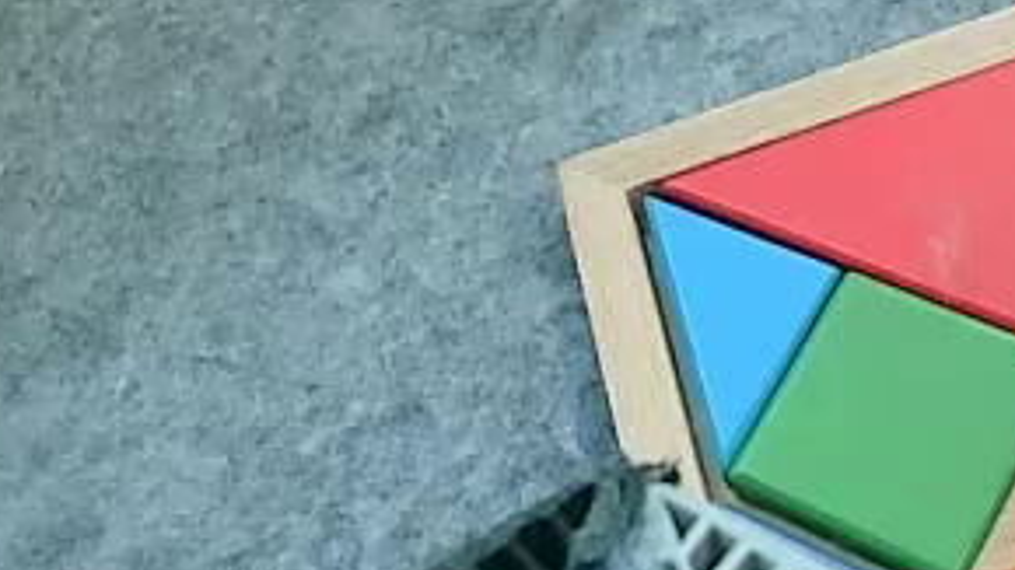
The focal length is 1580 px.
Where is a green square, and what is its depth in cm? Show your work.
Position in the image: (908, 428)
Edge pixels: (837, 539), (947, 313)
Size in the image = sqrt((947 - 837)^2 + (539 - 313)^2) = 251 px
Real size ≈ 3.5 cm
Distance from the camera = focal length * real size / size in the image = 1580 * 3.5 / 251 = 22.0 cm
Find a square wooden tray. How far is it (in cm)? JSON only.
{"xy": [939, 57], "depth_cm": 24.0}
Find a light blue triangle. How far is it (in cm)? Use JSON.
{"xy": [740, 323], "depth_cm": 22.5}
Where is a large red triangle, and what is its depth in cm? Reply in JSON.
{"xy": [995, 169], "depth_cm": 22.7}
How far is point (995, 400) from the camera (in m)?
0.21
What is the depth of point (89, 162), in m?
0.28
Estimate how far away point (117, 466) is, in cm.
24.7
